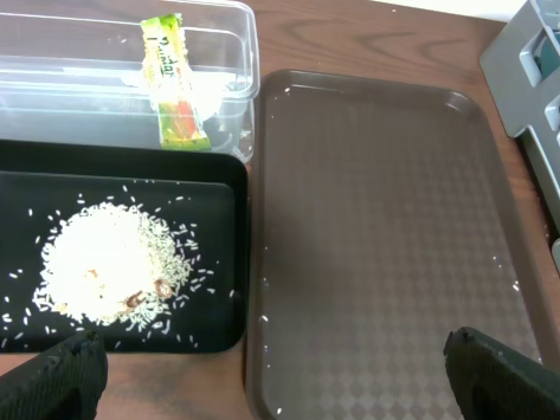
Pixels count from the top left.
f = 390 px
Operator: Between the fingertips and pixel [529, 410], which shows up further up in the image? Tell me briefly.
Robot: In the image, the fingertips appear further up.
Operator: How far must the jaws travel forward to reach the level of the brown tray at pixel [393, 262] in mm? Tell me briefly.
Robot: Estimated 262 mm.
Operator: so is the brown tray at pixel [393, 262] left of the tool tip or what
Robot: No
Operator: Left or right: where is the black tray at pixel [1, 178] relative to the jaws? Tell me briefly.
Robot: Left for the black tray at pixel [1, 178].
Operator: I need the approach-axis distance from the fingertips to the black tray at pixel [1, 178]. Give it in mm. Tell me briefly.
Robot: 278 mm forward.
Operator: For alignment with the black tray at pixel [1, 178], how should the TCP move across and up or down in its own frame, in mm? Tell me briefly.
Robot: You'd move 267 mm left and 60 mm down.
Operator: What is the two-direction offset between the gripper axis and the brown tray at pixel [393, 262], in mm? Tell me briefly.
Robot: Move 122 mm right and 145 mm down.
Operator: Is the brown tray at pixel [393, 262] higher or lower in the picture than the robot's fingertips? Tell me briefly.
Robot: In the picture, the brown tray at pixel [393, 262] appears higher than the robot's fingertips.
